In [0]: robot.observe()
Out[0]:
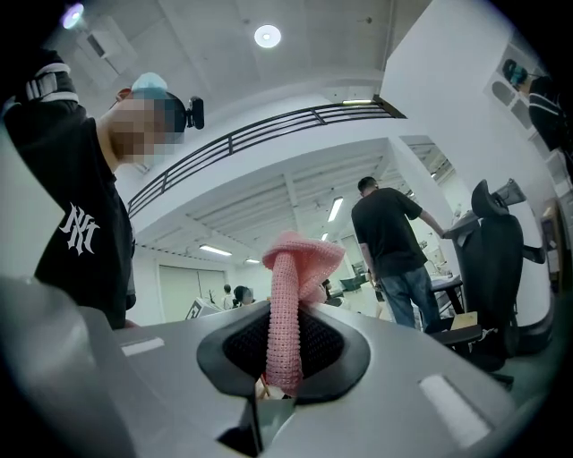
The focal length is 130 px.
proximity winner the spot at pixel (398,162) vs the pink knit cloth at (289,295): pink knit cloth at (289,295)
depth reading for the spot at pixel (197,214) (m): 2.29
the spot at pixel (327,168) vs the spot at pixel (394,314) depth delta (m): 1.29
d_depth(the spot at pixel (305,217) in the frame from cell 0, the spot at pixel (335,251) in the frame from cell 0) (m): 3.78
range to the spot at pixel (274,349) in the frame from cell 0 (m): 0.07
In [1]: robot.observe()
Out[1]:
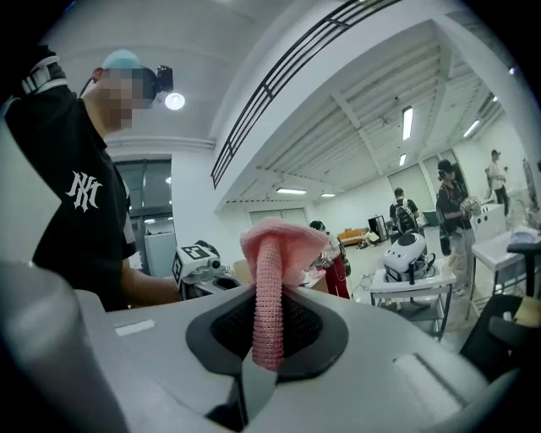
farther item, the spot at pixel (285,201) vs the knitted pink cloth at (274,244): spot at pixel (285,201)
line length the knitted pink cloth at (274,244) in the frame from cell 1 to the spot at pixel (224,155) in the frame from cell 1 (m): 3.78
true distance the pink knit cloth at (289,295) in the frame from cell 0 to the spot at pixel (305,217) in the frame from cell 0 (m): 3.87
